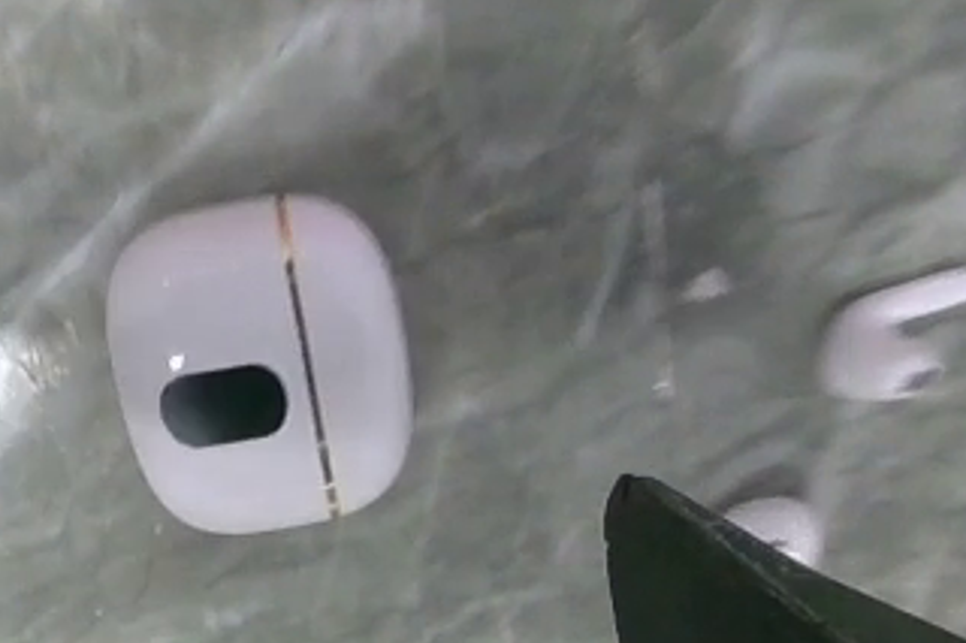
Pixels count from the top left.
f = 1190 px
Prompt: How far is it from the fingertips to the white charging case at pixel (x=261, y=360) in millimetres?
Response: ~32 mm.

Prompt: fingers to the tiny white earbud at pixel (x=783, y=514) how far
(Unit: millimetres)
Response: ~108 mm.

